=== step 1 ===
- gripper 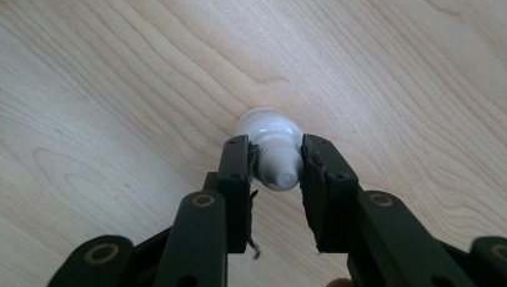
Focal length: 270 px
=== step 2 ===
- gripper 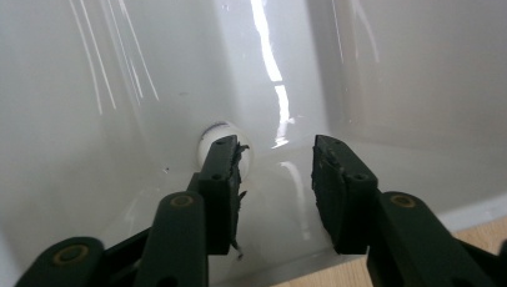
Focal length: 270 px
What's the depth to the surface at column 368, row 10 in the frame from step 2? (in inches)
7.6 in
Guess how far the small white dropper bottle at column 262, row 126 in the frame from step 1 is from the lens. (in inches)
4.8 in
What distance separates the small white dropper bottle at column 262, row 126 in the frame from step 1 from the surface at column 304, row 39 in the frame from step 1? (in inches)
2.5 in
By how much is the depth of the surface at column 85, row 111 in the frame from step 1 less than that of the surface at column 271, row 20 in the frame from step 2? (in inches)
1.6 in
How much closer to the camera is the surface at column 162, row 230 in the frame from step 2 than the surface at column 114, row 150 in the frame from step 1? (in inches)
3.9 in
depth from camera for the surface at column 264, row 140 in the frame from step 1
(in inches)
4.4 in
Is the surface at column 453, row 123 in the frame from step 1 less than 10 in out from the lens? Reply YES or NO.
YES
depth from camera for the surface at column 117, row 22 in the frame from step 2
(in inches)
7.0 in
